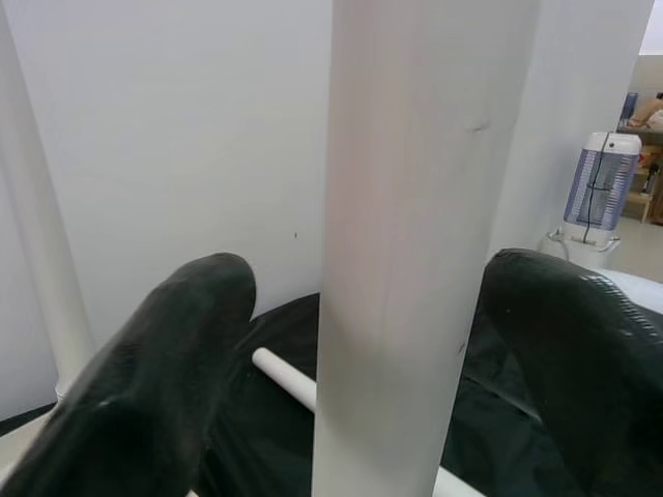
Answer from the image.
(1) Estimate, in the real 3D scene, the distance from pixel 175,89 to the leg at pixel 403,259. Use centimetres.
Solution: 46.9
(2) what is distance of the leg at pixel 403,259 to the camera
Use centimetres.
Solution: 7.8
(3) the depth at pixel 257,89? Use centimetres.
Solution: 53.8
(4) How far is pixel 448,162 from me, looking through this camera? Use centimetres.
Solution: 7.2
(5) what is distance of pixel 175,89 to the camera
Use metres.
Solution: 0.467
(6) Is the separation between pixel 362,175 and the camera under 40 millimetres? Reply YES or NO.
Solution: NO
